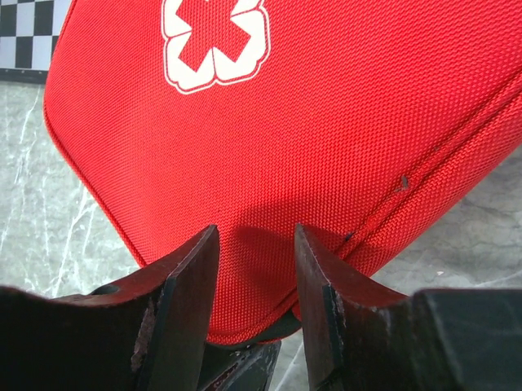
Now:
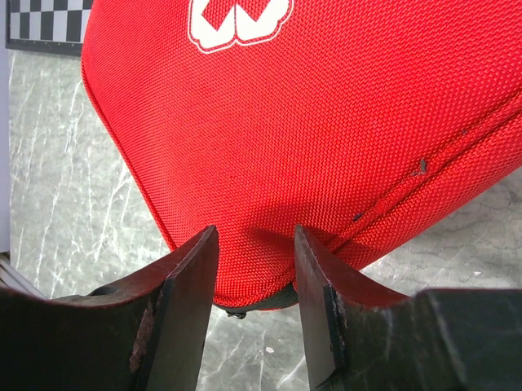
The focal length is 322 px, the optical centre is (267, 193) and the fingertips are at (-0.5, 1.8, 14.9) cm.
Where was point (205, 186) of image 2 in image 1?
[182, 205]
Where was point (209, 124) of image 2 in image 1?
[188, 154]
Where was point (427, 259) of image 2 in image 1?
[395, 264]
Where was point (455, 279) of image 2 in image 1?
[421, 280]
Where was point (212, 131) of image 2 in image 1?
[192, 159]
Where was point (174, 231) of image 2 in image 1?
[147, 254]
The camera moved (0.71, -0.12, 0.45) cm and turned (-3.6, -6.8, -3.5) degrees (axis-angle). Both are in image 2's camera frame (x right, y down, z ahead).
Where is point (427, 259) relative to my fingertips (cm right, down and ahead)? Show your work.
In image 1: (395, 264)
Lens distortion: small
Without the rotation = (395, 264) rotated by (3.6, 6.8, 3.5) degrees = (435, 256)
Parallax in x = 435 − 427 = 8 px, too small to triangulate
Depth ≈ 19.7 cm
Right of the camera = (x − centre x) × depth ÷ focal length = (427 − 267) × 19.7 ÷ 322 = 9.8 cm
Down from the camera = (y − centre y) × depth ÷ focal length = (259 − 193) × 19.7 ÷ 322 = 4.0 cm
Offset = (right, down, depth) − fingertips = (9.8, 4.0, 19.7) − (-0.5, 1.8, 14.9) = (10.3, 2.2, 4.8) cm
Is that point where the fingertips would close? no
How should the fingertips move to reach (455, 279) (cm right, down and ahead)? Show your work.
In image 1: (421, 280)
Lens distortion: small
Without the rotation = (421, 280) rotated by (3.6, 6.8, 3.5) degrees = (462, 274)
Parallax in x = 462 − 455 = 7 px, too small to triangulate
Depth ≈ 19.0 cm
Right of the camera = (x − centre x) × depth ÷ focal length = (455 − 267) × 19.0 ÷ 322 = 11.1 cm
Down from the camera = (y − centre y) × depth ÷ focal length = (279 − 193) × 19.0 ÷ 322 = 5.1 cm
Offset = (right, down, depth) − fingertips = (11.1, 5.1, 19.0) − (-0.5, 1.8, 14.9) = (11.6, 3.3, 4.1) cm
Is that point where the fingertips would close? no
